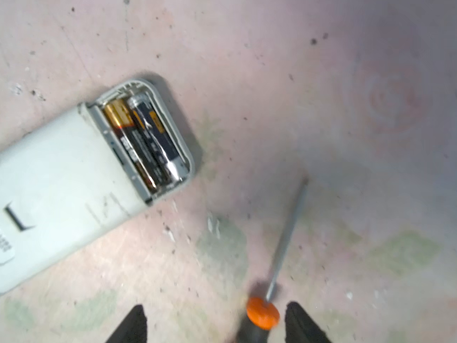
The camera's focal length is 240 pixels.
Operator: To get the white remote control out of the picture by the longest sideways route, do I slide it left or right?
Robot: right
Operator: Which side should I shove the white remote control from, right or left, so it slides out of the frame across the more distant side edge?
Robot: left
